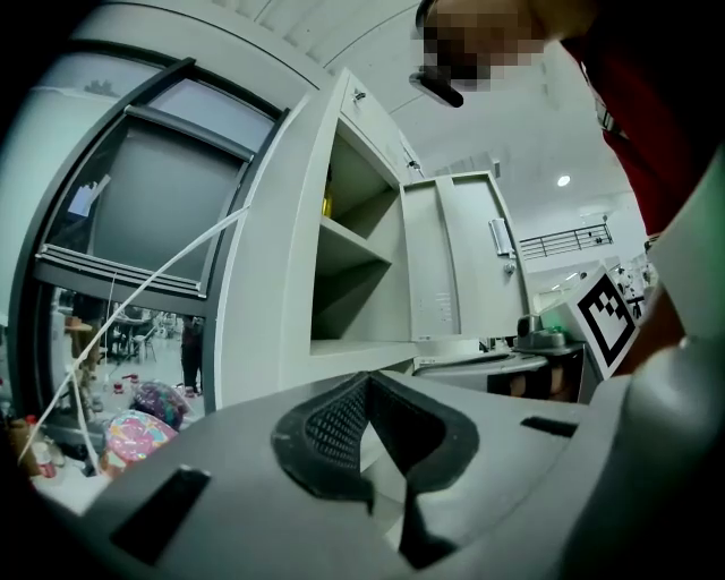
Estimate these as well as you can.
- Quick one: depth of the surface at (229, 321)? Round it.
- I'd say 33 centimeters.
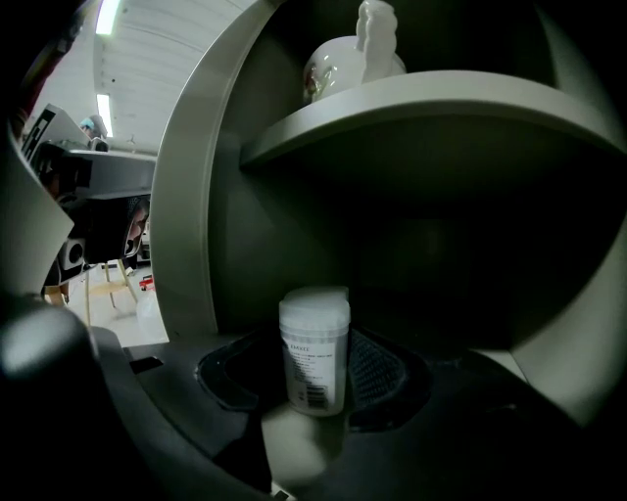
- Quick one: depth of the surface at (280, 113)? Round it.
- I'd say 11 centimeters.
